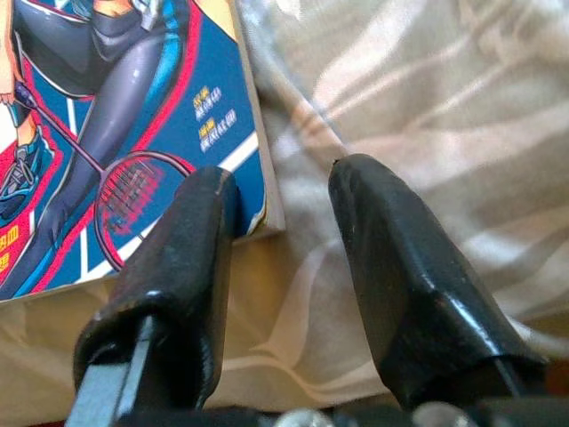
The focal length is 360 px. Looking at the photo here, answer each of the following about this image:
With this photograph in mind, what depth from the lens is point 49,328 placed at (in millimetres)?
142

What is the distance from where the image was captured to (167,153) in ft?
0.37

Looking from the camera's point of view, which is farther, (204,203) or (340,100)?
(340,100)

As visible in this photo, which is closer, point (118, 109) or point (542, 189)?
point (542, 189)

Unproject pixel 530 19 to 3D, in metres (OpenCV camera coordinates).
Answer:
(0.064, -0.049, 0.089)

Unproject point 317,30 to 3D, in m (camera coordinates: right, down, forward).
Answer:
(0.011, -0.056, 0.109)

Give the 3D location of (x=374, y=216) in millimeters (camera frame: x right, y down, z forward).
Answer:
(21, 1, 78)

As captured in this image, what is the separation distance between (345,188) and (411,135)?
0.97 inches

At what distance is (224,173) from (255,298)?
1.72 inches

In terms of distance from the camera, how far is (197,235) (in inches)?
2.57

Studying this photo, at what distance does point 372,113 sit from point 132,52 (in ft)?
0.29

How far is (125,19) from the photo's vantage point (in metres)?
0.13

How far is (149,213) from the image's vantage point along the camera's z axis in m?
0.11

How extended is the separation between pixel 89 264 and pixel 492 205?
0.13 metres

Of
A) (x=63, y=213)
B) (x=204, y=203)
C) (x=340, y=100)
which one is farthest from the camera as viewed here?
(x=63, y=213)

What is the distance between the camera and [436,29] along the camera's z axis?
0.10 m

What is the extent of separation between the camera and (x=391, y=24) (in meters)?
0.10

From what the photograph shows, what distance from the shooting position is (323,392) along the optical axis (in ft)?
0.39

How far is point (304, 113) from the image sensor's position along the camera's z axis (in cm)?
10.8

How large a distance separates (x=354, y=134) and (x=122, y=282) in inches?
2.94

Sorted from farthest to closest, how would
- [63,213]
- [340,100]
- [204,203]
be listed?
[63,213] > [340,100] > [204,203]

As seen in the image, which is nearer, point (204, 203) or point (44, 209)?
point (204, 203)

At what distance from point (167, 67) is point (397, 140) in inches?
3.12
